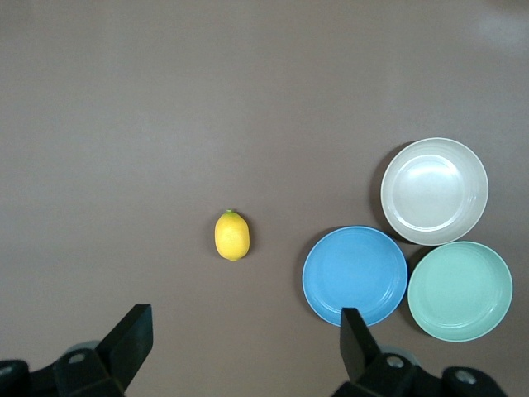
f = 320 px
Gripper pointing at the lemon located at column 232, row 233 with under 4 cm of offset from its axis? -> No.
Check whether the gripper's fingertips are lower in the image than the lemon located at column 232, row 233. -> Yes.
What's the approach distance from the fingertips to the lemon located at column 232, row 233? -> 39.2 cm.
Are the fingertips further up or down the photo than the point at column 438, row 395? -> Up.
